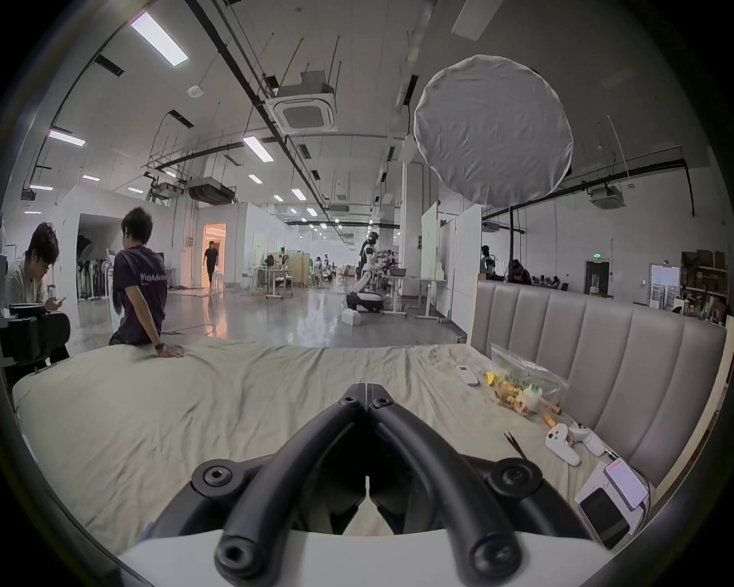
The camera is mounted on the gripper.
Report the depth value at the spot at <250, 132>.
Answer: 3.71 meters
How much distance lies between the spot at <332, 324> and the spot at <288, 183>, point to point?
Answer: 6.08 meters
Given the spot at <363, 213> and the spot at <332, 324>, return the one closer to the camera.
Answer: the spot at <332, 324>
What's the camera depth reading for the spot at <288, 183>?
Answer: 6.79 meters
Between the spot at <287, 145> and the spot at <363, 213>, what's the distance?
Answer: 3.61 meters
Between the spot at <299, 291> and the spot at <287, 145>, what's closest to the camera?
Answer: the spot at <287, 145>
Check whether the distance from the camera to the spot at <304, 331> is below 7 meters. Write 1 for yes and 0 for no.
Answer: 1
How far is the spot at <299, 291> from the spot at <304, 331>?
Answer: 3.68 meters
